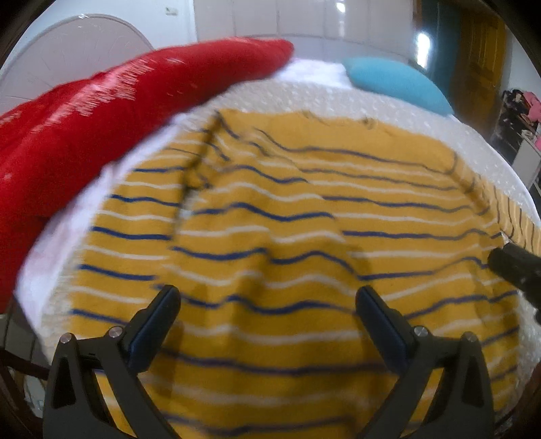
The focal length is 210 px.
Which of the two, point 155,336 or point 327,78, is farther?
point 327,78

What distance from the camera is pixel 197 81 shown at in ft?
1.092

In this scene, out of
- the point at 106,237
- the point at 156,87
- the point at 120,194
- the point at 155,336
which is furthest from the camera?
the point at 156,87

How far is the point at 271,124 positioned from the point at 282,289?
0.245 metres

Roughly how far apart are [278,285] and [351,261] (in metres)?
0.059

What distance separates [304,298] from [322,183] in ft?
0.405

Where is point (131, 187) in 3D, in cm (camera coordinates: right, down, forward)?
(-14.8, -4.0, 18.6)

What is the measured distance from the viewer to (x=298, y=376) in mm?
92

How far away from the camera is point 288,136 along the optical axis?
10.45 inches

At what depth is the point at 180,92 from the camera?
0.309m

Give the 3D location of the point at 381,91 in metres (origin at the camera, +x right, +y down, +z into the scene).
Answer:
(0.368, -0.437, 0.499)

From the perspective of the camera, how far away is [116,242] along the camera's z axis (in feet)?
0.488

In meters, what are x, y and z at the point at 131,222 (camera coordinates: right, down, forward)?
(-0.129, -0.002, 0.163)

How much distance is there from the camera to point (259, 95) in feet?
1.285

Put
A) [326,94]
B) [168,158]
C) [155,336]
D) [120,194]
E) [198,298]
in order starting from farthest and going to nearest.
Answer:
[326,94], [168,158], [120,194], [198,298], [155,336]

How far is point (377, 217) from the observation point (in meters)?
0.173

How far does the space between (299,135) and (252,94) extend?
222 mm

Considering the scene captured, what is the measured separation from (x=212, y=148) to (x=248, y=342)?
0.707 feet

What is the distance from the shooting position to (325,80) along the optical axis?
591mm

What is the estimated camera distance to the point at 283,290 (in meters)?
0.126

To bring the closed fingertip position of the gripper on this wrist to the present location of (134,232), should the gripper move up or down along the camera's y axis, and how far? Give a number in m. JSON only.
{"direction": "up", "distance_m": 0.028}

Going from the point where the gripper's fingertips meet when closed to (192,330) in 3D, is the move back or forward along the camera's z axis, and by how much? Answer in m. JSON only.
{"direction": "back", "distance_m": 0.024}

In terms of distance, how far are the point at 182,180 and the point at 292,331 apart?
0.170 meters

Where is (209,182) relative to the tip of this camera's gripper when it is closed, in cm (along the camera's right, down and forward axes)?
(-5.7, -7.6, 6.4)

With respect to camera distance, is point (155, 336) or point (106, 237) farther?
point (106, 237)

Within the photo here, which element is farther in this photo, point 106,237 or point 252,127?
point 252,127

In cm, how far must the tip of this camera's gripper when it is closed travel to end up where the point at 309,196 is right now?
8.4
